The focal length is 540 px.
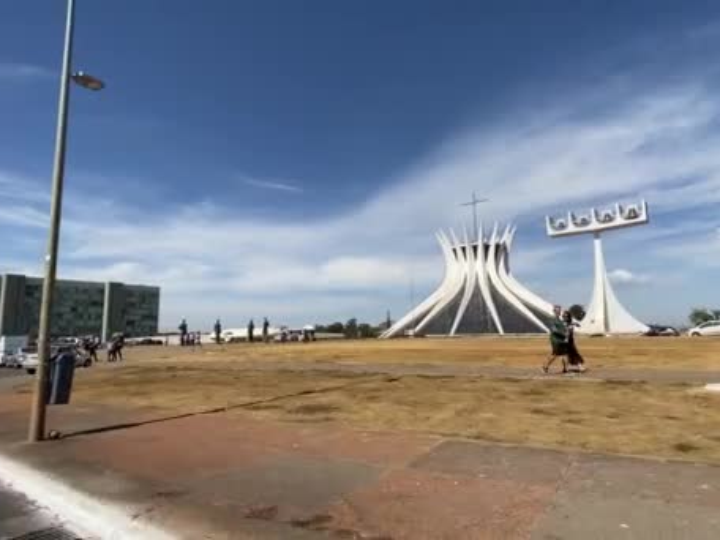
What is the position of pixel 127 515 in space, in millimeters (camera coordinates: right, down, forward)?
(-2213, 2344, 5259)

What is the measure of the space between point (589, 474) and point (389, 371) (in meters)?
13.2

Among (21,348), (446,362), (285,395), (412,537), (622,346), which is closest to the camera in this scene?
(412,537)

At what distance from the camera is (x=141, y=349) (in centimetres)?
5407

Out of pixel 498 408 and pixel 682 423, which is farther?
pixel 498 408

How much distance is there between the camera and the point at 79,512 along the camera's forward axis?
561 cm

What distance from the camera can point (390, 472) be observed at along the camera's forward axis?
242 inches

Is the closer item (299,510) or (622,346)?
(299,510)

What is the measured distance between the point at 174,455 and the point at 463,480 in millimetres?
4142

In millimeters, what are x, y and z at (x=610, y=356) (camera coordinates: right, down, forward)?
(10541, 3645, 22527)

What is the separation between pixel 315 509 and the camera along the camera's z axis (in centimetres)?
509

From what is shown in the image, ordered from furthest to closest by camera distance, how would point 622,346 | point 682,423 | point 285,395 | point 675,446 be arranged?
1. point 622,346
2. point 285,395
3. point 682,423
4. point 675,446

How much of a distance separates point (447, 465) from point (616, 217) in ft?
227

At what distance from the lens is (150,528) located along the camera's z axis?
4.94m

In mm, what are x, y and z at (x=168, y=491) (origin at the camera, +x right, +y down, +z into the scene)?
(-2049, 2382, 5898)

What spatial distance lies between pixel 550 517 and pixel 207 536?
9.46ft

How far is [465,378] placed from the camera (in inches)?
612

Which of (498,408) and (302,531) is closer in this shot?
(302,531)

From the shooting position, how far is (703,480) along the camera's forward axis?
5.26 meters

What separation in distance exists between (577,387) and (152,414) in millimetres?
9439

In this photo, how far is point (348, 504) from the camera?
17.0ft

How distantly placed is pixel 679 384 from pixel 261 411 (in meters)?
9.51

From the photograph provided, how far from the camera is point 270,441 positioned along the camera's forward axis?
26.9 feet
